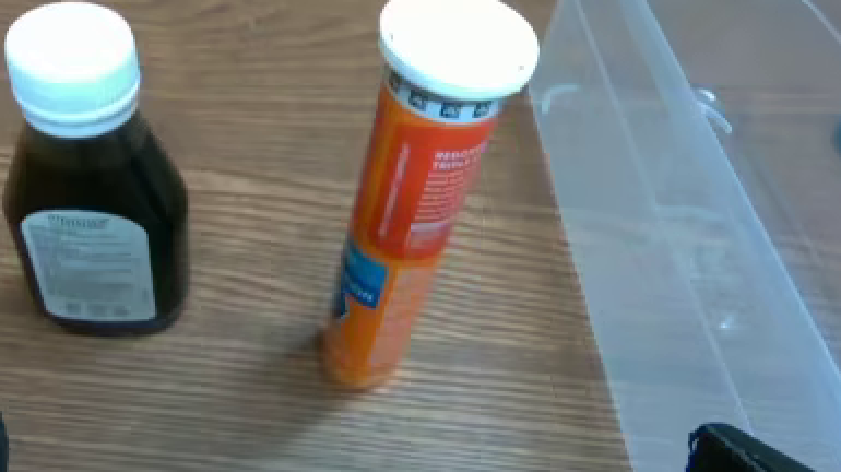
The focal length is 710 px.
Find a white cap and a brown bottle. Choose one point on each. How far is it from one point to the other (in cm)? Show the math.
White cap: at (70, 44), depth: about 16.6 cm
Brown bottle: at (95, 189), depth: about 18.6 cm
Difference in the image plane: about 3.4 cm
Depth difference = 18.6 - 16.6 = 2.0 cm
Distance = sqrt(difference in the image plane^2 + depth difference^2) = sqrt(3.4^2 + 2.0^2) = 3.9 cm
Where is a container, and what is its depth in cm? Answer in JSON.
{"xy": [785, 328], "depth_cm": 16.4}
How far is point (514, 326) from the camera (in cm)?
26.4
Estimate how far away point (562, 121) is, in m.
0.308
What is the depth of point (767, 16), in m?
0.347
